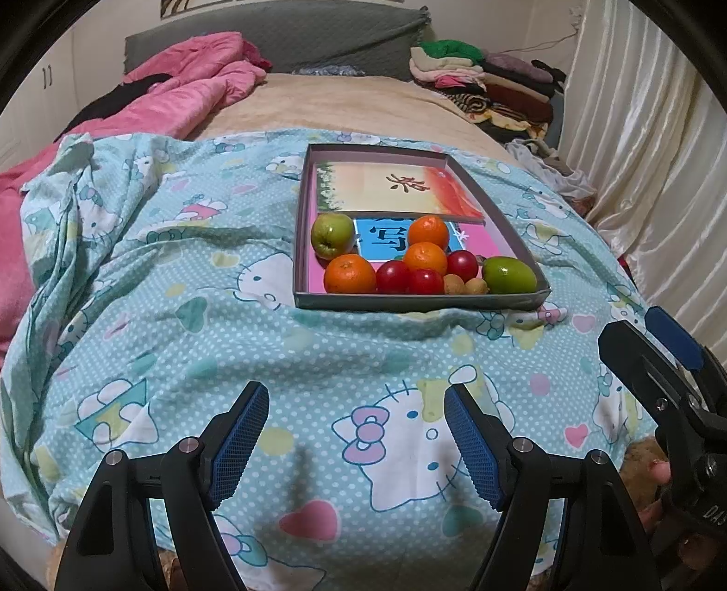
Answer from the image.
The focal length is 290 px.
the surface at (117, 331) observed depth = 17.0 cm
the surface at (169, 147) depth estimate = 34.7 cm
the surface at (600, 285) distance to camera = 31.3 cm
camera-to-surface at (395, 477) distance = 14.6 cm
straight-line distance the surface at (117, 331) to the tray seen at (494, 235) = 39.7 cm
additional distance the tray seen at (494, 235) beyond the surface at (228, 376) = 15.1 cm
